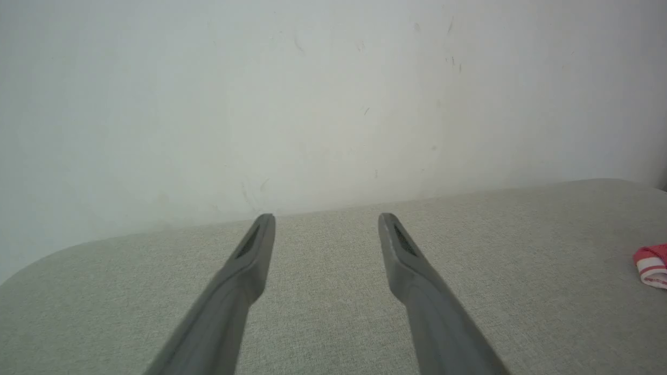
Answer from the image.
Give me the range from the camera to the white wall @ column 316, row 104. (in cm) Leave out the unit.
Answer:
46.2
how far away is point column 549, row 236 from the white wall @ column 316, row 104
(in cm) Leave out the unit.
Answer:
38.2
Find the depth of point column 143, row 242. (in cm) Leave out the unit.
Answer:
35.4
